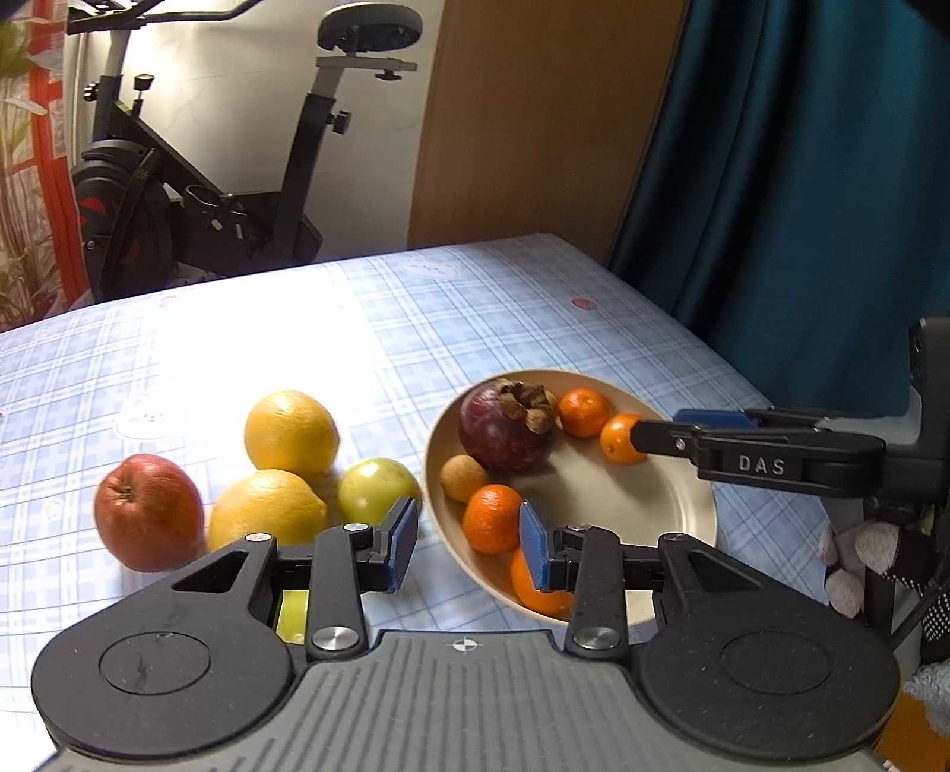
Which way should the camera turn, right or left, for the red apple seen at [148, 510] to leave the frame before whatever is at the centre of the current view does? Format: JSON
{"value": "right"}
If a lamp at the camera lit two equally pale objects, which would get more light, the brown fruit seen at [465, 478] or the red apple seen at [148, 510]? Format: JSON
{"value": "the red apple"}
If the exercise bike seen at [196, 196] were pushed directly away from the brown fruit seen at [465, 478], would it move to the left or right in the image? Format: JSON
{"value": "left"}
If the robot must leave behind whichever item appears nearer the top of the photo, which of the wooden panel seen at [534, 119] or the purple mangosteen seen at [505, 428] does it take? Format: JSON
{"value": "the purple mangosteen"}
Approaching the brown fruit seen at [465, 478] to sweep it apart from the red apple seen at [148, 510]: come at it from the left or right, in camera terms? Format: JSON
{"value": "left"}
If the gripper always grabs whichever remaining object is closest to the camera, would it grab the purple mangosteen seen at [505, 428] earlier than the red apple seen at [148, 510]? Format: JSON
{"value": "no"}
